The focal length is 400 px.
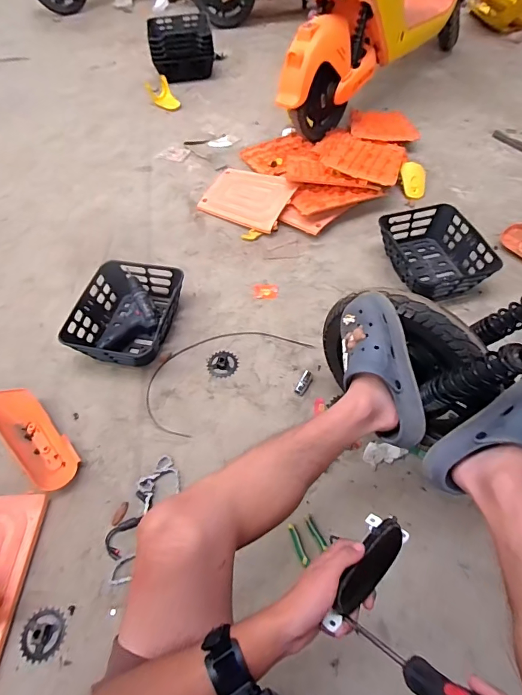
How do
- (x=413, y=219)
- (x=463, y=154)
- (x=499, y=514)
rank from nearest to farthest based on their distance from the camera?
1. (x=499, y=514)
2. (x=413, y=219)
3. (x=463, y=154)

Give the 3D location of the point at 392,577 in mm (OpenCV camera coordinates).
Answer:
(267, 465, 805)

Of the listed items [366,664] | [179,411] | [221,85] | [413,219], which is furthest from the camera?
[221,85]

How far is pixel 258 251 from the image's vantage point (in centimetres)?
136.8

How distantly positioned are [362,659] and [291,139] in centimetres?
177.6

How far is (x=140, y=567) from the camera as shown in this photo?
1.505 feet

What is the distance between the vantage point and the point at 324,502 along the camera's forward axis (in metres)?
0.89

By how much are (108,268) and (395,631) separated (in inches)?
46.00

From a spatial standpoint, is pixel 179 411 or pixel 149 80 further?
pixel 149 80

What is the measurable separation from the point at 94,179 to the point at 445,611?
1807 millimetres

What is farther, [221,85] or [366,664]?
[221,85]

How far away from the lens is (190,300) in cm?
124.8

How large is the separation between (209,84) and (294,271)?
4.440 feet

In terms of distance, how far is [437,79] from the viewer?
201.7 centimetres

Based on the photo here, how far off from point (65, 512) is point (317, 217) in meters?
1.13

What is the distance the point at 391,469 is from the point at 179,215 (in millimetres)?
1144

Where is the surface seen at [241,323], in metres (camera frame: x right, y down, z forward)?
(-0.058, -0.071, 1.193)

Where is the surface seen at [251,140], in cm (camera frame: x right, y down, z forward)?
(-4.1, -90.4, 174.1)

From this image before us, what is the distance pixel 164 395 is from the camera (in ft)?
3.49

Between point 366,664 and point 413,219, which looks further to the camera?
point 413,219

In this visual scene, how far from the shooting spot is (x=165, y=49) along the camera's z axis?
77.99 inches

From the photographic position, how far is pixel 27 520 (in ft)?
2.91

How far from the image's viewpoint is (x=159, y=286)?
123.6 centimetres
